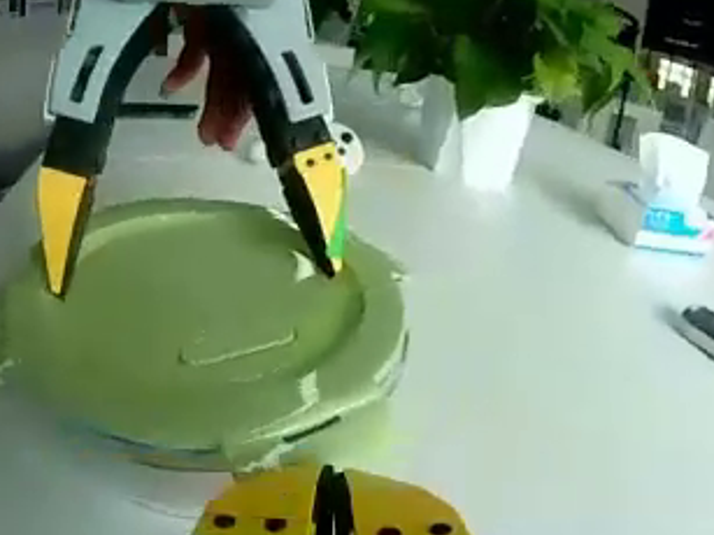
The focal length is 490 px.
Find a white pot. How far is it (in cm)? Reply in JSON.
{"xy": [480, 150], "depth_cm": 60.4}
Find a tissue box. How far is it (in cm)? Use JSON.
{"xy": [645, 222], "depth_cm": 48.5}
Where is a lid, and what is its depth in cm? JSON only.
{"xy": [201, 338], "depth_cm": 17.0}
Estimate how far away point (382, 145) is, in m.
0.743
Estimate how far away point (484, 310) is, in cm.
34.7
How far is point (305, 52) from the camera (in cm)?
21.8
